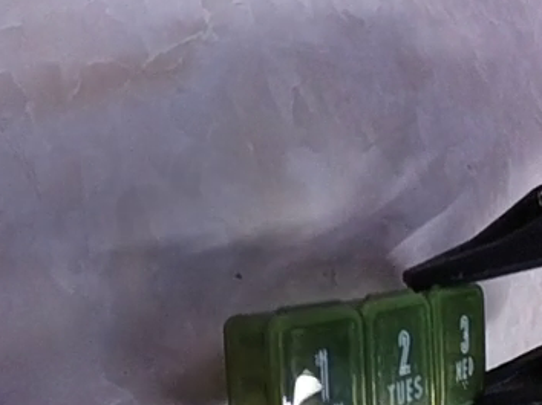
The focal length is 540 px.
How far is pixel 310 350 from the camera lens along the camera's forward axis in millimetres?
116

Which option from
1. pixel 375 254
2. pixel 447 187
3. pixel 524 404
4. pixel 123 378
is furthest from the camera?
pixel 447 187

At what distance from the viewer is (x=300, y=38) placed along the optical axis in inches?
7.37

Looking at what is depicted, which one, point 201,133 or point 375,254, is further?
point 375,254

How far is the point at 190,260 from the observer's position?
5.68 inches

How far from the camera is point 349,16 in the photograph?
20.8cm

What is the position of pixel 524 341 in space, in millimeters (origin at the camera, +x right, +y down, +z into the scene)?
(131, 73, 254)

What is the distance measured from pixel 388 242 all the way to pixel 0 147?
13.6cm

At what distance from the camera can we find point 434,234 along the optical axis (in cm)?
21.7

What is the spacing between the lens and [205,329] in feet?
0.470

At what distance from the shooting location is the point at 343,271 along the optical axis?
0.590 ft

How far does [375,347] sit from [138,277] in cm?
6.2

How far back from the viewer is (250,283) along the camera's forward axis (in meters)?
0.155

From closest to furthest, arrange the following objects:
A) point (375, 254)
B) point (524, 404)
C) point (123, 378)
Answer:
1. point (123, 378)
2. point (524, 404)
3. point (375, 254)

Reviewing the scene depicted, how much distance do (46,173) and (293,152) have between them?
0.081m

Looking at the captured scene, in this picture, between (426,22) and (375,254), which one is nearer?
(375,254)

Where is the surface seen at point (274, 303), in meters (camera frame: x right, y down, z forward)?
(0.001, 0.030, 0.159)

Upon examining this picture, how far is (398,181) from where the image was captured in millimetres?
208

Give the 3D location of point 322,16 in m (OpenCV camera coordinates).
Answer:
(0.019, -0.071, 0.198)

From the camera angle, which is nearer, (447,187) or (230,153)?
(230,153)

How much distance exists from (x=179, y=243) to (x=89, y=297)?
2.9cm

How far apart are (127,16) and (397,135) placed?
0.386ft

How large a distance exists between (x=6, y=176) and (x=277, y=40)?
0.103 m
